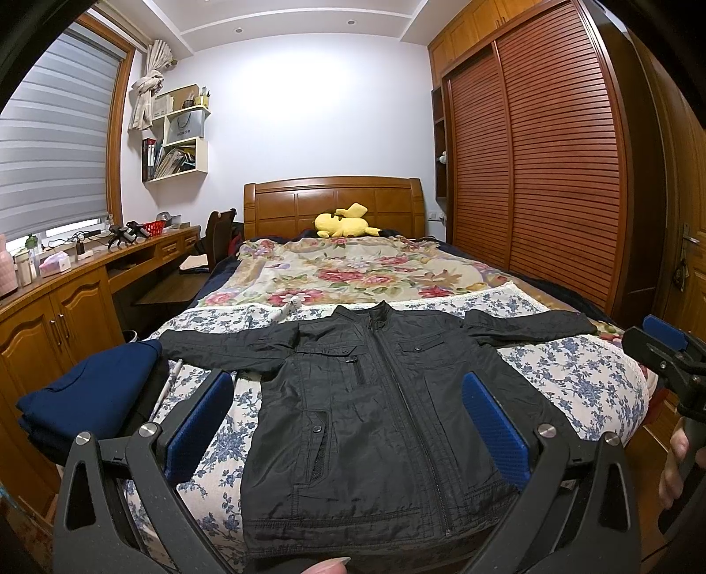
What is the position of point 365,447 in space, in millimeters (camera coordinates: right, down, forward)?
(26, 205, 334)

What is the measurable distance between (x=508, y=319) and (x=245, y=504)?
2.509 feet

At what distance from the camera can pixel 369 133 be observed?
190.9cm

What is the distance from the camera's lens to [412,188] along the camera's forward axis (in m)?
2.066

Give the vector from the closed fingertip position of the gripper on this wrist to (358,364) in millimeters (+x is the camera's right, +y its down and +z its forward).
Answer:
(24, 106, 432)

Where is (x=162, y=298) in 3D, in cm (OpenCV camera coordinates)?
(-98.0, 0.0, 121.0)

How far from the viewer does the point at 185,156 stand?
160.2cm

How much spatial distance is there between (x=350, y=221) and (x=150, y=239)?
4.402ft

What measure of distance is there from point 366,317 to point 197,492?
61.5cm

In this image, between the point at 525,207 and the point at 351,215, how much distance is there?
121.2 cm

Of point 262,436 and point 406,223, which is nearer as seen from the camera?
point 262,436

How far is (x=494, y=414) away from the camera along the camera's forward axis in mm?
77

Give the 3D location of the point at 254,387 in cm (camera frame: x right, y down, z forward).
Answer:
(-18.0, 17.4, 49.3)

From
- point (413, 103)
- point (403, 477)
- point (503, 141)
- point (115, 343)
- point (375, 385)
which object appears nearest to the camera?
point (403, 477)

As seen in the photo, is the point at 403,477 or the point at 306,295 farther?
the point at 306,295

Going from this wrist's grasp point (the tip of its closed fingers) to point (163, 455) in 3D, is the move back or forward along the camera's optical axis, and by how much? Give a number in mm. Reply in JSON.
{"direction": "back", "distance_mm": 74}

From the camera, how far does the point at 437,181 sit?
2.063m

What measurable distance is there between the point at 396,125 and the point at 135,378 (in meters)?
2.333

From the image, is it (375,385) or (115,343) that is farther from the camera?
(115,343)

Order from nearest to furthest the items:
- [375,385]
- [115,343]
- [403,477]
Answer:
[403,477]
[375,385]
[115,343]

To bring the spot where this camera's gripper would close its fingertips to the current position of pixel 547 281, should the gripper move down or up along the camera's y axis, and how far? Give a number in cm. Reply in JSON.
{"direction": "up", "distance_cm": 10.5}

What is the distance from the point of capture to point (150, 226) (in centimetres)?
146.5

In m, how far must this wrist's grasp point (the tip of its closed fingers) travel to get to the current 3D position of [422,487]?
0.258

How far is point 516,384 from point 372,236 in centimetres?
157.6

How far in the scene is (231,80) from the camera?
1.560 meters

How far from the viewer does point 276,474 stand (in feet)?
0.914

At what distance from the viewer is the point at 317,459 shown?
0.304 metres
